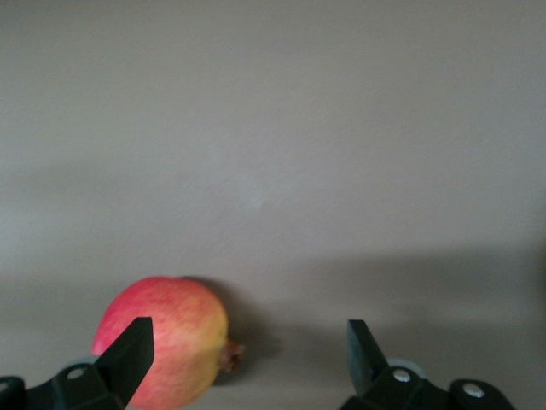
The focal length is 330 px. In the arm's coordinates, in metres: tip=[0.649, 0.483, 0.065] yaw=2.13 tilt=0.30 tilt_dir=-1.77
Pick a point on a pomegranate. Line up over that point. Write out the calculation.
Pomegranate: pixel (194, 348)
Going straight down, the gripper lands at: (280, 300)
Gap right in the picture ≈ -0.035 m
Gap up in the picture ≈ -0.014 m
Picture right, in the arm's axes = (cos(yaw), sin(yaw)) = (cos(2.13), sin(2.13)) = (-0.531, 0.848)
Picture up, in the arm's axes = (-sin(yaw), cos(yaw)) = (-0.848, -0.531)
Move = gap right × picture right + gap up × picture up = -0.035 × (-0.531, 0.848) + (-0.014) × (-0.848, -0.531) = (0.030, -0.022) m
Goal = tip + move = (0.649, 0.483) + (0.030, -0.022) = (0.679, 0.461) m
Distance to move = √(0.030² + (-0.022)²) = 0.037 m
Lined up to begin with (within 0.02 m)? 0.037 ≥ 0.02, so no
